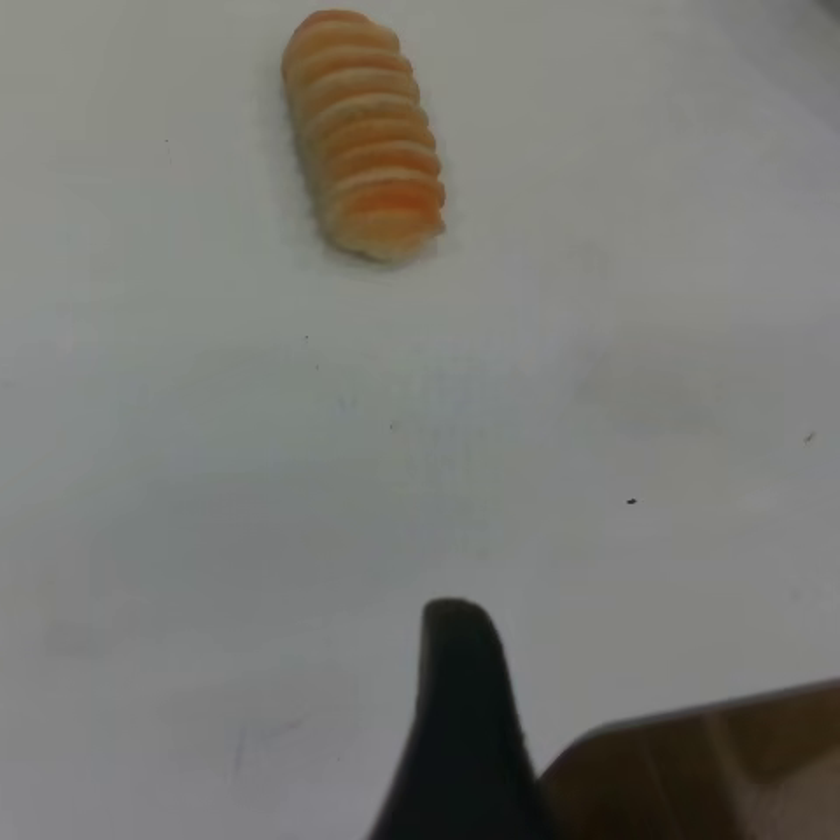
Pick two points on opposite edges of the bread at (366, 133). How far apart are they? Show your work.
Real size: about 6.4 cm
Endpoints: (299, 150), (425, 119)
Size in pixels = sqrt((425 - 299)^2 + (150 - 119)^2) = 130 px
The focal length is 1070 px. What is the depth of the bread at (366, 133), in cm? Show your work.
Depth = focal length * real size / size in pixels = 1070 * 6.4 / 130 = 52.7 cm
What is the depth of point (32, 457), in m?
0.481
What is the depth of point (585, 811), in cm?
40.8
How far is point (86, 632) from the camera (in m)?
0.444
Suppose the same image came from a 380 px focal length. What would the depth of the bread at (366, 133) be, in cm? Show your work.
Depth = focal length * real size / size in pixels = 380 * 6.4 / 130 = 18.7 cm
